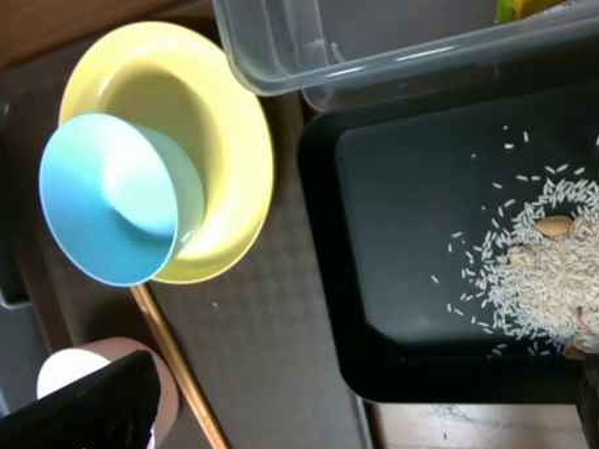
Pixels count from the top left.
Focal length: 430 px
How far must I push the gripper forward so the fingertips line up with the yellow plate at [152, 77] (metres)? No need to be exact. Roughly 0.26 m.
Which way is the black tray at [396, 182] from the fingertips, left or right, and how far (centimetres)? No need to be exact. Right: 2 cm.
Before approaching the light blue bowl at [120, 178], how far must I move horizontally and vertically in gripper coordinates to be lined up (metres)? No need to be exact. Left: 0.20 m, down: 0.03 m.
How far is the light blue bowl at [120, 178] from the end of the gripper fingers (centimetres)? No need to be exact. Roughly 32 cm.
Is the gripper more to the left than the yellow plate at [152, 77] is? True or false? False.
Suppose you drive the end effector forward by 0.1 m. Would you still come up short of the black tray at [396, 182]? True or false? True.
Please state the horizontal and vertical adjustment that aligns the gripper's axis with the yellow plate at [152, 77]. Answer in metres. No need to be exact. Left: 0.16 m, up: 0.05 m.
